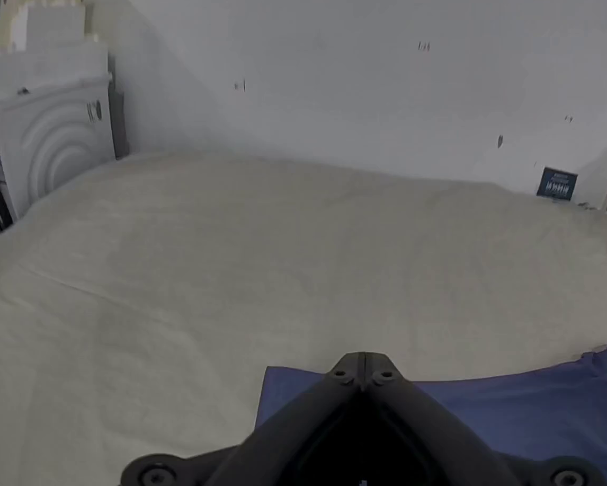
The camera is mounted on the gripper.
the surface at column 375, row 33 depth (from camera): 32 inches
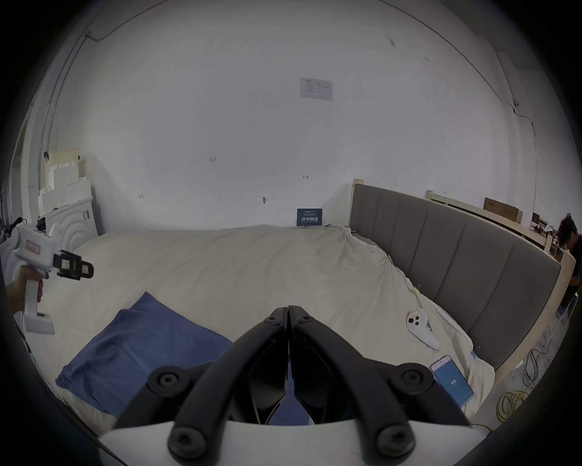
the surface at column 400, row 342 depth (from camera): 12 inches
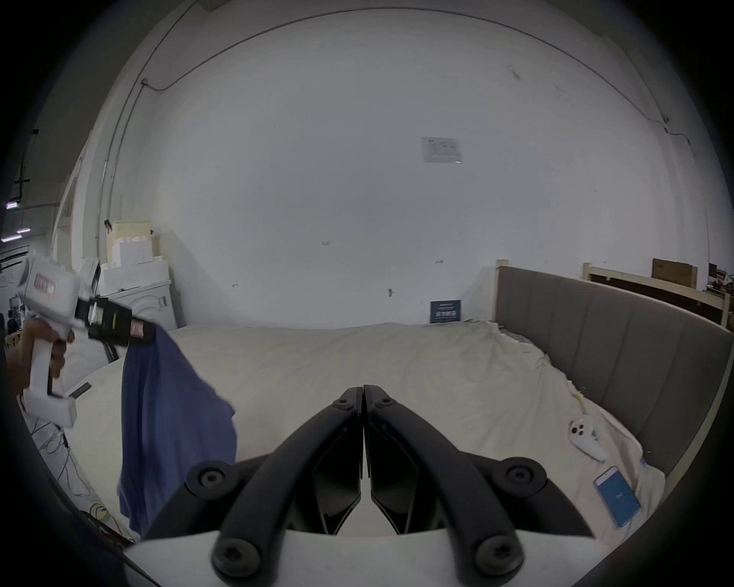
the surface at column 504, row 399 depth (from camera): 18 inches
